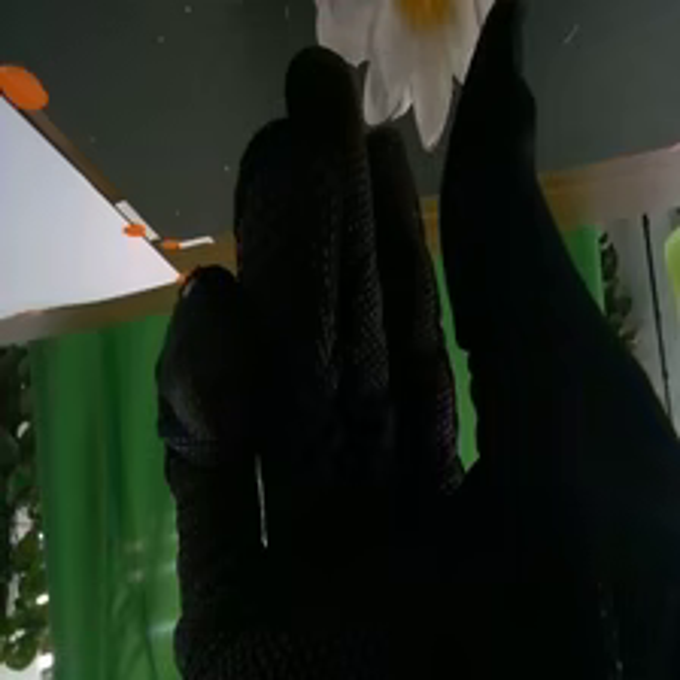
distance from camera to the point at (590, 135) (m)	0.24
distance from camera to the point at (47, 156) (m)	0.16
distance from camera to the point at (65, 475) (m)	1.16
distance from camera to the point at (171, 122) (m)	0.16
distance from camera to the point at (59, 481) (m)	1.16
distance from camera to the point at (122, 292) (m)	0.30
